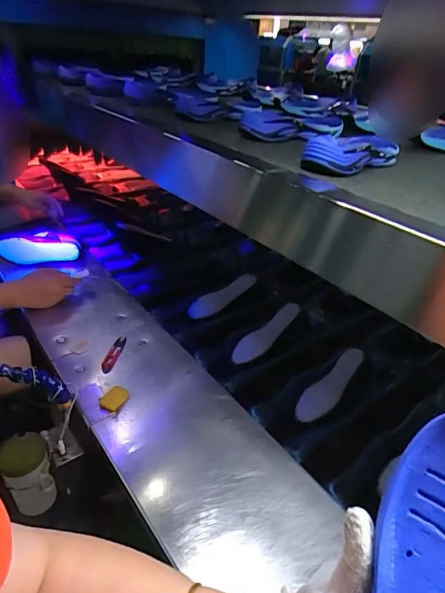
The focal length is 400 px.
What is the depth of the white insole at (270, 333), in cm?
91.2
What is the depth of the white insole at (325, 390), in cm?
79.8
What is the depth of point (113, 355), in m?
0.809
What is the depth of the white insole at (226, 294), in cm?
102.8
